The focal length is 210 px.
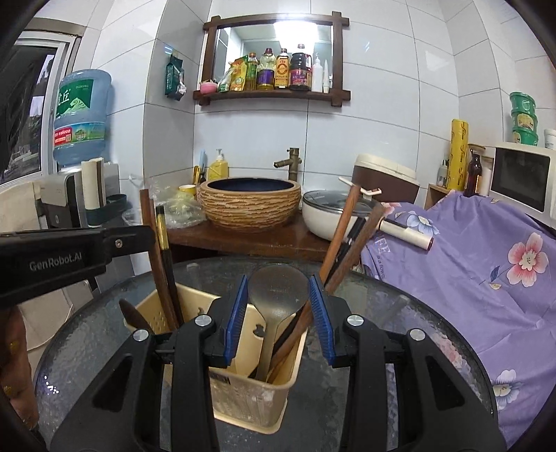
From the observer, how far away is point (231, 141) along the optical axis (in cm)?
101.3

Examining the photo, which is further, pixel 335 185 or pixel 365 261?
pixel 335 185

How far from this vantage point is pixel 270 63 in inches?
31.30

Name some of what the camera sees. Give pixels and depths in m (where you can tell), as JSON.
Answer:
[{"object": "round glass worktop", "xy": [405, 313]}, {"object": "metal ladle", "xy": [274, 298], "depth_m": 0.134}, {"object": "wooden sticks", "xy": [338, 236], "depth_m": 0.147}, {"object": "cream caddy", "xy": [250, 393], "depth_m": 0.112}, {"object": "purple floral cloth", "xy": [487, 278]}, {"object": "woven basin", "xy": [248, 203], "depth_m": 0.651}]

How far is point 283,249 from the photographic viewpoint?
63.8 centimetres

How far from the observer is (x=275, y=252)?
0.644 metres

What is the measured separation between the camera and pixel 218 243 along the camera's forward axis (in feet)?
2.179

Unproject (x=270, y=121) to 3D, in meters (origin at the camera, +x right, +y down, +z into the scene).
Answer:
(-0.034, -0.500, 0.959)

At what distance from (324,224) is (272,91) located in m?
0.638

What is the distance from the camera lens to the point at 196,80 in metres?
0.908

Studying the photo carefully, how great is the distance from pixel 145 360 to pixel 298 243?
618 mm

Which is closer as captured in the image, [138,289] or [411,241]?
[138,289]

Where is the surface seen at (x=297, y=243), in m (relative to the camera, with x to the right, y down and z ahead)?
(0.063, 0.060, 0.660)

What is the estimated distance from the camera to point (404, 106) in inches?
32.59

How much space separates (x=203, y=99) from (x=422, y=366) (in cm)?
118.4

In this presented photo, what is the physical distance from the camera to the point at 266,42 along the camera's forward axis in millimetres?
813

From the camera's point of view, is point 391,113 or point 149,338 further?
point 391,113

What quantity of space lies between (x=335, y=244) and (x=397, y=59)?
3.972 ft
